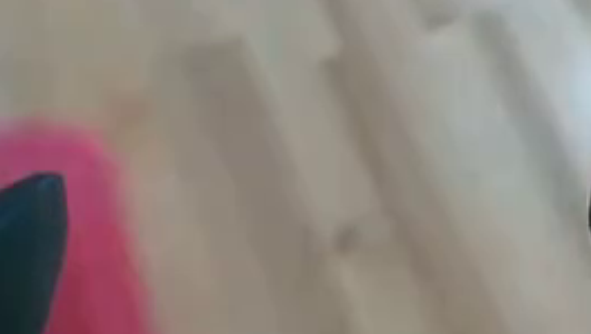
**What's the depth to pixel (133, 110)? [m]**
0.278

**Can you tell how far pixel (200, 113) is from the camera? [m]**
0.286

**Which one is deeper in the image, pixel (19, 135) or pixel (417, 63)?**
pixel (417, 63)

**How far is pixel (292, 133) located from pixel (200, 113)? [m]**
0.038

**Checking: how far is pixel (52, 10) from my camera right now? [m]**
0.277

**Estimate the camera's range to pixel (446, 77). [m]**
0.328

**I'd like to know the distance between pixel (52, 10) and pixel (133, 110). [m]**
0.051

